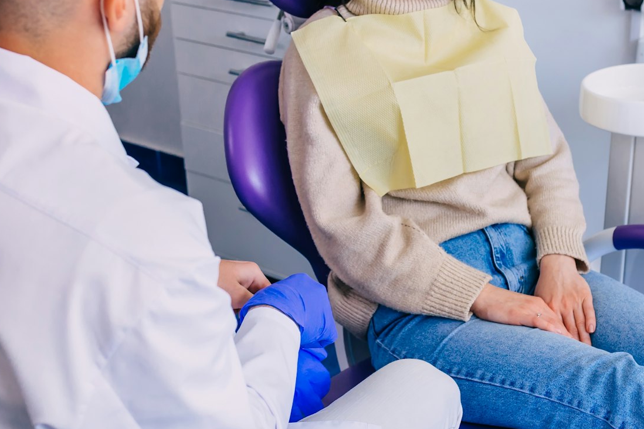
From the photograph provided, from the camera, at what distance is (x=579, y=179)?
230 centimetres

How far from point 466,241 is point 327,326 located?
39cm

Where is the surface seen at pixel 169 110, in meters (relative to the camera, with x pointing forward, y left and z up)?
(3.22, 0.51, 0.35)

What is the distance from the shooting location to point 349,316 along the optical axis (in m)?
1.50

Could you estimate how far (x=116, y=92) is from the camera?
3.30 feet

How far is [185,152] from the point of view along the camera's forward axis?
2.59 metres

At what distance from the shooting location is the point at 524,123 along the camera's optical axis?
161cm

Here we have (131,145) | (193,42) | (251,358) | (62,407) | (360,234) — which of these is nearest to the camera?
(62,407)

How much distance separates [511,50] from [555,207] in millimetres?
275

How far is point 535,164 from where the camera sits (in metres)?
1.65

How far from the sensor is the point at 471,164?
1.55 metres

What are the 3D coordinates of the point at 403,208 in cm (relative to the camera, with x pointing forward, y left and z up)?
(154, -13, 1)

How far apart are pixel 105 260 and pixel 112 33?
0.25 m

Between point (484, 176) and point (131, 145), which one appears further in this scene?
point (131, 145)

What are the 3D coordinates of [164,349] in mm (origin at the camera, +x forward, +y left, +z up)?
(800, 129, -110)

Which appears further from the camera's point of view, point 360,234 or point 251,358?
point 360,234

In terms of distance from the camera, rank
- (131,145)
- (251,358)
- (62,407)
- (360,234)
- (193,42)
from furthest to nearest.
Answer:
(131,145) > (193,42) > (360,234) > (251,358) > (62,407)

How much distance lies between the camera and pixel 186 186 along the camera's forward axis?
10.4 feet

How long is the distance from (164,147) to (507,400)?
7.22 feet

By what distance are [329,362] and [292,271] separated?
321mm

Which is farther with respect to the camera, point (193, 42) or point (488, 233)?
point (193, 42)

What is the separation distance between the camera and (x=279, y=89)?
5.09 feet

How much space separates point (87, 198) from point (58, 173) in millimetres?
35
